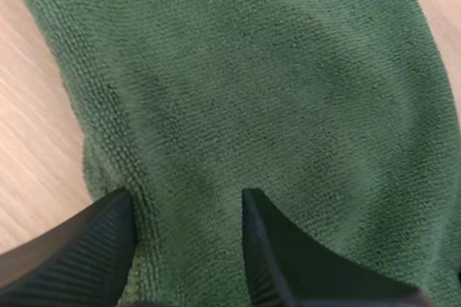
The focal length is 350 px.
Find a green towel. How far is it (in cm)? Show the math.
Position in the image: (240, 43)
Edges: (85, 174), (433, 44)
Apparent size = sqrt((433 - 85)^2 + (174 - 44)^2) = 371 px
Physical size ≈ 16.5 cm
Distance = focal length * physical size / apparent size = 350 * 16.5 / 371 = 15.6 cm
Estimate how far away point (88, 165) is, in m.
0.131
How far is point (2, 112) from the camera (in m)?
0.138
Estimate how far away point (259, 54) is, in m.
0.151
